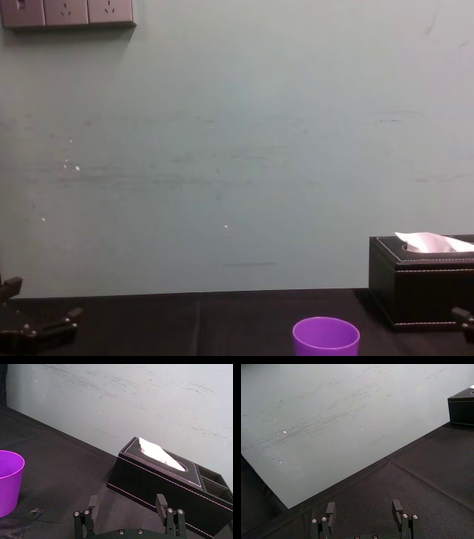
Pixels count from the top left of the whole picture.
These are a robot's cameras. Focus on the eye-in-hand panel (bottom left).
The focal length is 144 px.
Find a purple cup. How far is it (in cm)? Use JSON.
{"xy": [9, 481], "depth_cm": 17.4}
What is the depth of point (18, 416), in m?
0.488
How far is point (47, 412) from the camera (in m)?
0.799
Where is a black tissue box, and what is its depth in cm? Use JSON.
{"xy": [167, 475], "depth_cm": 26.7}
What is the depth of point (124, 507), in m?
0.295
